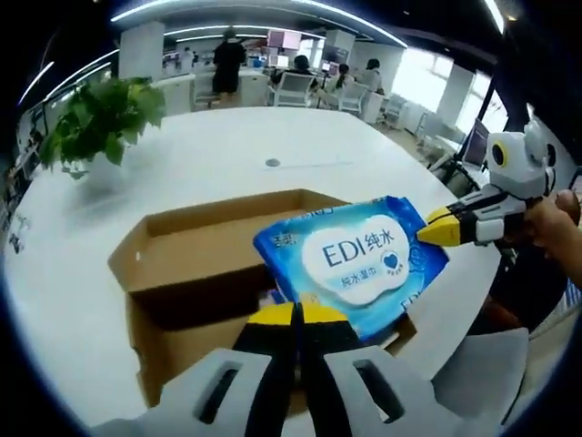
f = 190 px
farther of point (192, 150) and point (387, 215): Point (192, 150)
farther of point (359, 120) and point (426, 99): Point (426, 99)
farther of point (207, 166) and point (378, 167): Point (378, 167)
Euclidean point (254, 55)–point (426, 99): 4.586 meters
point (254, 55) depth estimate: 3.625 meters
